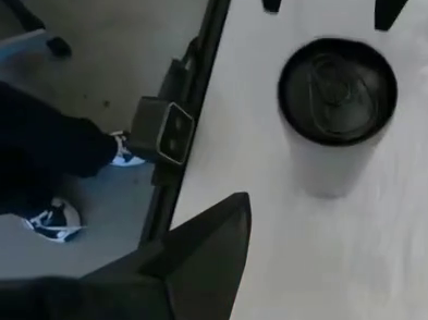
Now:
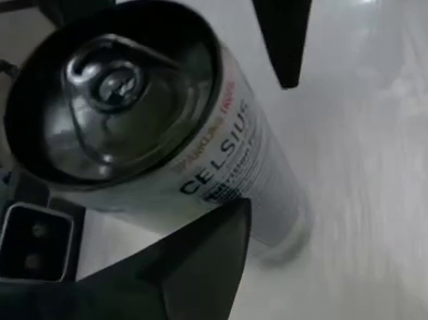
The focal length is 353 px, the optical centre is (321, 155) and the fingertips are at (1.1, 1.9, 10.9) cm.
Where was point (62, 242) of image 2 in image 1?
[186, 135]
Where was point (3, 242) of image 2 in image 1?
[164, 128]
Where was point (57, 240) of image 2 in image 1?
[185, 133]
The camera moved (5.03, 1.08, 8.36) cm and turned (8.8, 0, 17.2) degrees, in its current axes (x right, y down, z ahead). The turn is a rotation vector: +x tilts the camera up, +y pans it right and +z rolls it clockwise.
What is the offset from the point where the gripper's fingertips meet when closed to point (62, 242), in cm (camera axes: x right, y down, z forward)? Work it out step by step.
In image 1: (186, 135)
Lens distortion: small
Without the rotation = (186, 135) rotated by (-8.8, 0, -17.2) degrees = (193, 230)
Parallax in x = 193 - 62 = 131 px
Pixels from centre = 193 - 321 = -128 px
Depth = (focal length * move right - pixels from centre * move ahead) / parallax = (353 * 5.03 - (-128) * 8.36) / 131 = (1775.59 - (-1070.08)) / 131 = 2845.67 / 131 = 21.7 cm
Right of the camera: about -16.1 cm
Down from the camera: about 5.4 cm
Offset = (right, down, depth) - fingertips = (-16.1, 5.4, 21.7) - (1.1, 1.9, 10.9) = (-17.2, 3.5, 10.8) cm
Would closing now pinch that exact spot? no
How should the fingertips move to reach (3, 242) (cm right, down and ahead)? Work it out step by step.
In image 1: (164, 128)
Lens distortion: small
Without the rotation = (164, 128) rotated by (-8.8, 0, -17.2) degrees = (170, 230)
Parallax in x = 170 - 3 = 167 px
Pixels from centre = 170 - 321 = -151 px
Depth = (focal length * move right - pixels from centre * move ahead) / parallax = (353 * 5.03 - (-151) * 8.36) / 167 = (1775.59 - (-1262.36)) / 167 = 3037.95 / 167 = 18.2 cm
Right of the camera: about -16.6 cm
Down from the camera: about 4.5 cm
Offset = (right, down, depth) - fingertips = (-16.6, 4.5, 18.2) - (1.1, 1.9, 10.9) = (-17.7, 2.6, 7.3) cm
Would closing now pinch that exact spot? no
